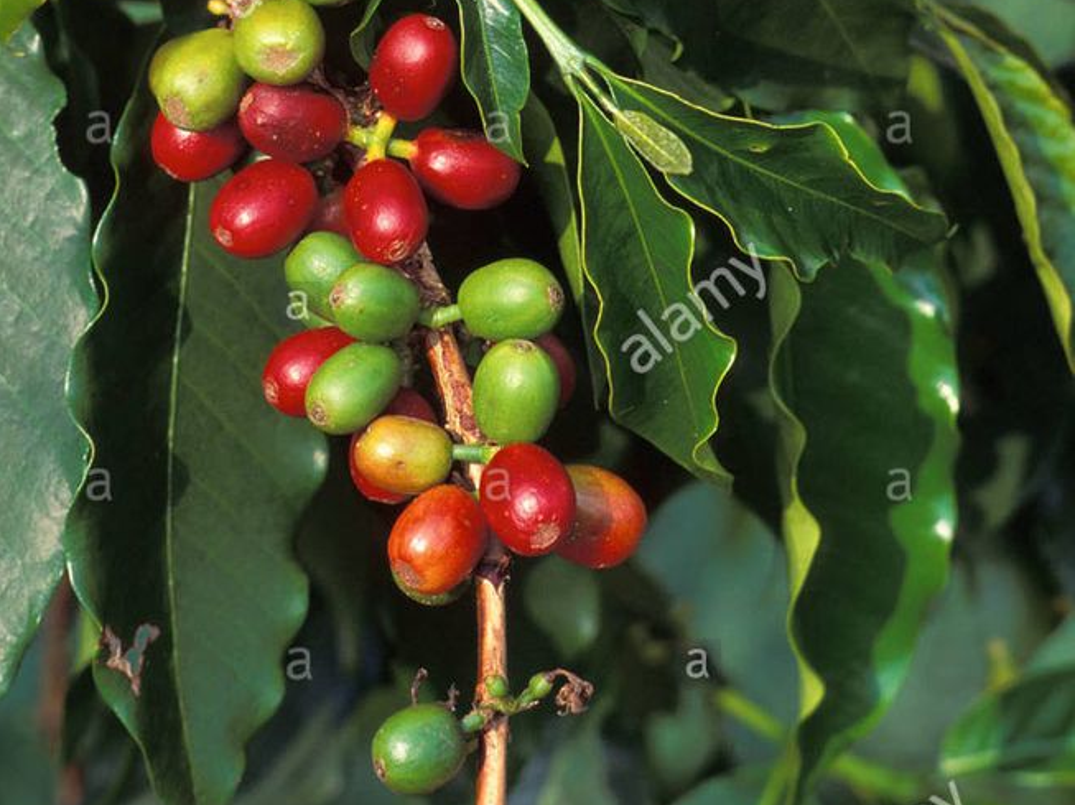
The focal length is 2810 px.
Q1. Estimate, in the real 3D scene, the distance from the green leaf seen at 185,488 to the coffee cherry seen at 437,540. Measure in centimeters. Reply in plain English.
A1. The 3D distance between the green leaf seen at 185,488 and the coffee cherry seen at 437,540 comes to 6.5 cm.

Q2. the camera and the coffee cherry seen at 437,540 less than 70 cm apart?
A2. yes

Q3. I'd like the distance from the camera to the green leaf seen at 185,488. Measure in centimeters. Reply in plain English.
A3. Relative to the camera, the green leaf seen at 185,488 sits at a depth of 43.3 cm.

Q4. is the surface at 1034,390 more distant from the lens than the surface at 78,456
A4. yes

